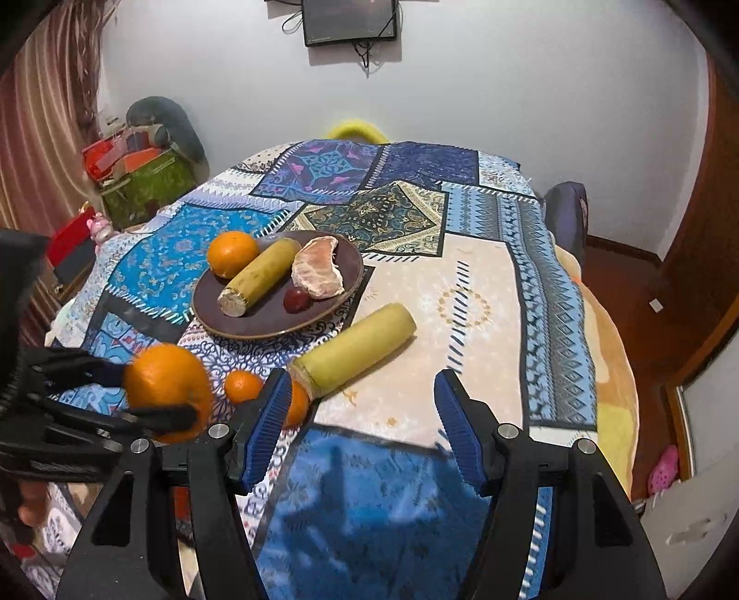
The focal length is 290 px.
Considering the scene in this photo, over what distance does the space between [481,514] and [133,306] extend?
0.440 meters

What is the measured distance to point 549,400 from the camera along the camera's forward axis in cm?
19.4

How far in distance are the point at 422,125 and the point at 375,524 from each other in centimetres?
135.7

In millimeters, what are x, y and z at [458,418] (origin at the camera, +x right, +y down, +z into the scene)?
(33, 38, 87)

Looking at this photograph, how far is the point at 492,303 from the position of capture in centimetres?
26.8

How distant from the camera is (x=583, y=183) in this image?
3.403ft

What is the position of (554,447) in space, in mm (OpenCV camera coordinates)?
(60, 44, 66)

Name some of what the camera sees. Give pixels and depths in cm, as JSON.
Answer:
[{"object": "desk", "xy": [462, 296], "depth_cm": 27.8}, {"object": "peeled citrus segment", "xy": [318, 268], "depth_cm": 28.5}, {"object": "small dark red fruit", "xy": [296, 299], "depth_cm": 26.1}, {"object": "brown plate", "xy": [258, 328], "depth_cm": 25.2}]

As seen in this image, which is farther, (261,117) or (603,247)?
(603,247)

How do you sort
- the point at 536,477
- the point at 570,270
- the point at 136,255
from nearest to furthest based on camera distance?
1. the point at 536,477
2. the point at 136,255
3. the point at 570,270

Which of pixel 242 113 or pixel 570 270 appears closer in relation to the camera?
pixel 570 270

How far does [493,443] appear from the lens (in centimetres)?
7.0

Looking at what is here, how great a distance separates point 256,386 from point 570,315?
311 millimetres

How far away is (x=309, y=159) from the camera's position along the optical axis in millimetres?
532

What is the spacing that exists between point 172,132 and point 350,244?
1503 mm

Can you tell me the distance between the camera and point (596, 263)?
3.862ft

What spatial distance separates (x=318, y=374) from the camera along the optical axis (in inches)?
7.93

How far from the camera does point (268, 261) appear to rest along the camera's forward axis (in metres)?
0.283
